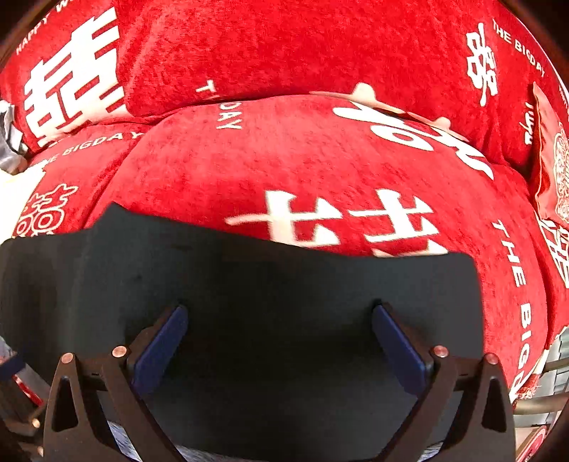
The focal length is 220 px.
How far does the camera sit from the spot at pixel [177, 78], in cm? I'd say 26.0 centimeters.
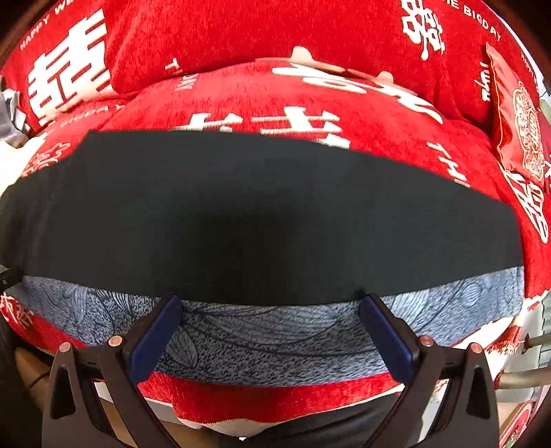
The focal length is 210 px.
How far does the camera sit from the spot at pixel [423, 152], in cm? I'd say 20.0 centimeters.
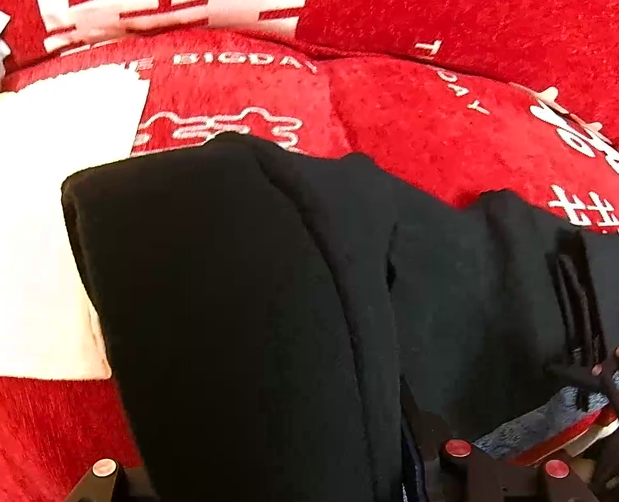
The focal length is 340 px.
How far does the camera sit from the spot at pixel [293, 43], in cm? I'd say 41.3 centimeters.
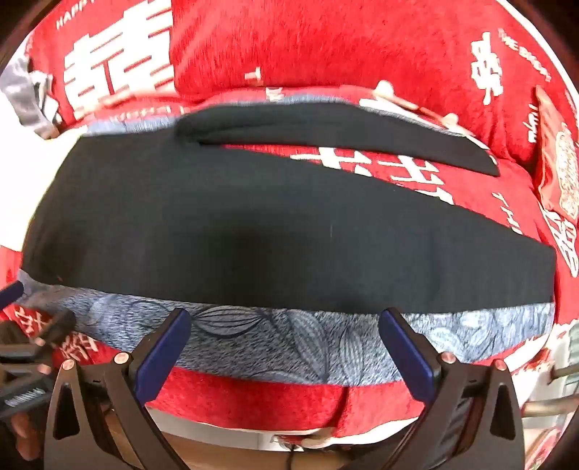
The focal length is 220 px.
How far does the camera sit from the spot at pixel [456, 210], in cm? I'd say 20.1 centimeters.
